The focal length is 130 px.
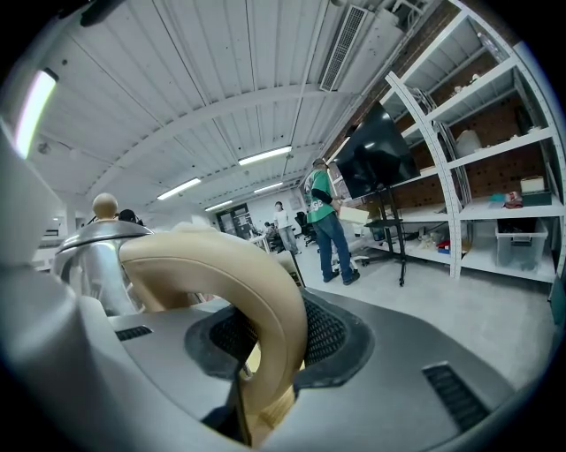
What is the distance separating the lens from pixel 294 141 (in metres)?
3.193

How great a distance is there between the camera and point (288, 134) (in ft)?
9.284

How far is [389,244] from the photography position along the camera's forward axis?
145.0cm

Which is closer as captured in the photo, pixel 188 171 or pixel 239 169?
pixel 188 171

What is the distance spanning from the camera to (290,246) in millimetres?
3563

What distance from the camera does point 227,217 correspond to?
520.4 cm

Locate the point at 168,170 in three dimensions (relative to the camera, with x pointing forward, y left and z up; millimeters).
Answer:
(2390, 2550, 1187)

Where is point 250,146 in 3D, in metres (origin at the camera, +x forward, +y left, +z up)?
(2.837, 0.699, 1.805)

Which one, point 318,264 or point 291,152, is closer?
point 318,264

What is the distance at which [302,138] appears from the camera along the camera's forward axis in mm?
3116

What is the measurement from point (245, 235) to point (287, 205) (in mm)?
2026

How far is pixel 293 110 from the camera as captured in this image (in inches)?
81.42

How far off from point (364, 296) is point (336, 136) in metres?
3.310

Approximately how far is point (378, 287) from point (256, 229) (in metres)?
4.265

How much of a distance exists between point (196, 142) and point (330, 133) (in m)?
2.962

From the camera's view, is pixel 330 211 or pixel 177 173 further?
pixel 177 173

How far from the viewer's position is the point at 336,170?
8.289 feet

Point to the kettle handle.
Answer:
(225, 257)
